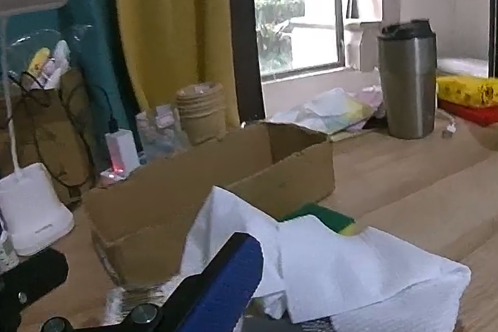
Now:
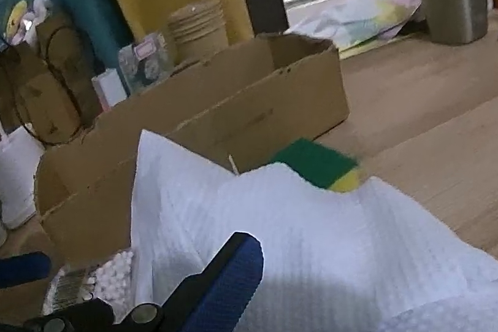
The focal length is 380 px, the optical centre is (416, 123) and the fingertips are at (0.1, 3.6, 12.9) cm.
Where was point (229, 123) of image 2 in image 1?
[262, 187]
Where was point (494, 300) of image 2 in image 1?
[455, 278]
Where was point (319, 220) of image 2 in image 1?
[347, 247]
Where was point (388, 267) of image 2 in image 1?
[393, 268]
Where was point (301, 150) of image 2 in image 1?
[313, 209]
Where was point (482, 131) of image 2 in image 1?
[435, 200]
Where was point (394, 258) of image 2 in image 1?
[395, 264]
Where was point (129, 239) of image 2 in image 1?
[179, 266]
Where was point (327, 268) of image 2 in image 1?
[359, 271]
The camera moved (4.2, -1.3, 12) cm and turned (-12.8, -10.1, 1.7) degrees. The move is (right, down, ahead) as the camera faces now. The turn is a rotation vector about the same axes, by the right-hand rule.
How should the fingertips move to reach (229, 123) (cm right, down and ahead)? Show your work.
Same point in image 1: (262, 187)
Lens distortion: large, but it mostly cancels out here
Corrected for the turn = (262, 187) rotated by (12.8, 10.1, -1.7) degrees = (338, 103)
Shift in x = 338 - 229 = 109 px
Pixels from centre = 338 - 416 = -78 px
Depth = (focal length * move right - pixels from centre * move ahead) / shift = (380 * 4.2 - (-78) * 12) / 109 = (1596 - (-936)) / 109 = 2532 / 109 = 23.2 cm
Right of the camera ≈ -12.5 cm
Down from the camera ≈ 0.0 cm
Offset = (right, down, depth) - fingertips = (-12.5, 0.0, 23.2) - (0.1, 3.6, 12.9) = (-12.6, -3.6, 10.3) cm
Between the fingers? no
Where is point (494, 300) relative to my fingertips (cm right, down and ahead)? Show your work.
Same point in image 1: (455, 278)
Lens distortion: large, but it mostly cancels out here
Corrected for the turn = (455, 278) rotated by (12.8, 10.1, -1.7) degrees = (524, 187)
Shift in y = 187 - 300 = -113 px
Pixels from centre = 187 - 123 = 64 px
Depth = (focal length * move down - pixels from centre * move ahead) / shift = (380 * (-1.3) - 64 * 12) / (-113) = (-494 - 768) / (-113) = -1262 / (-113) = 11.2 cm
Right of the camera ≈ 2.5 cm
Down from the camera ≈ 5.7 cm
Offset = (right, down, depth) - fingertips = (2.5, 5.7, 11.2) - (0.1, 3.6, 12.9) = (2.4, 2.1, -1.7) cm
Between the fingers? maybe
